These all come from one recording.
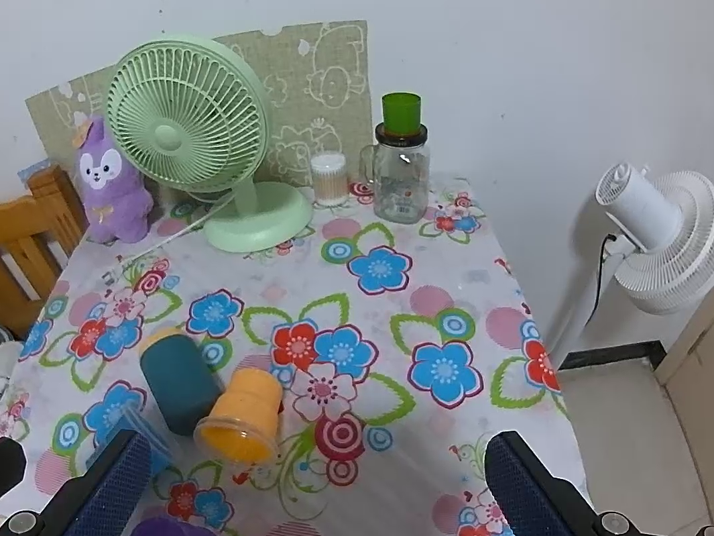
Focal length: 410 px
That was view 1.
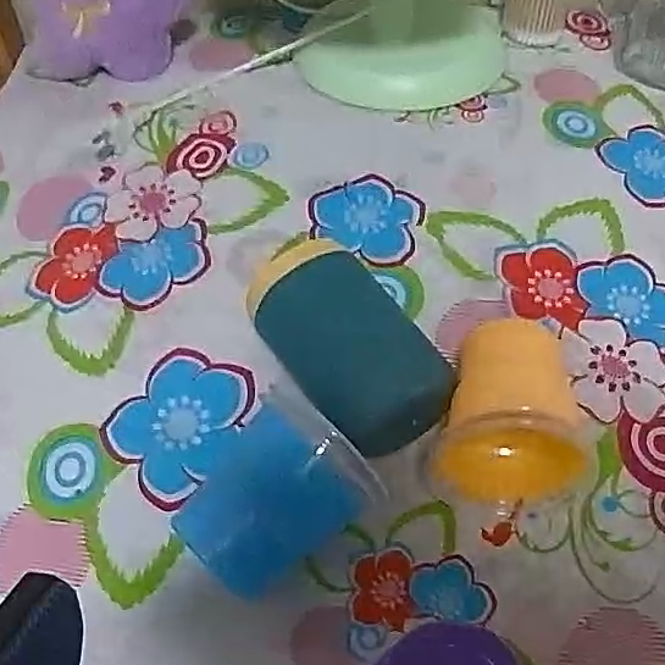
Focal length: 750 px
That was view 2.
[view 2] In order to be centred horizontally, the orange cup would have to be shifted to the left.
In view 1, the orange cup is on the left.
